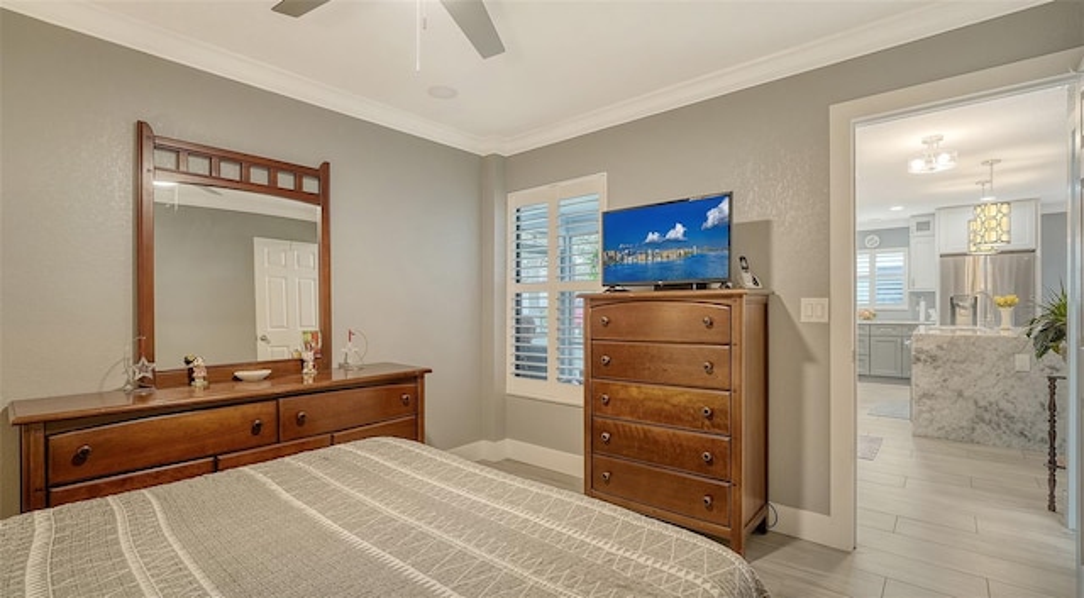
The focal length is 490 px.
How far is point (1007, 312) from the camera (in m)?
4.684
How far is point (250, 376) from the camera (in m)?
2.688
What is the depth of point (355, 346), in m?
3.200
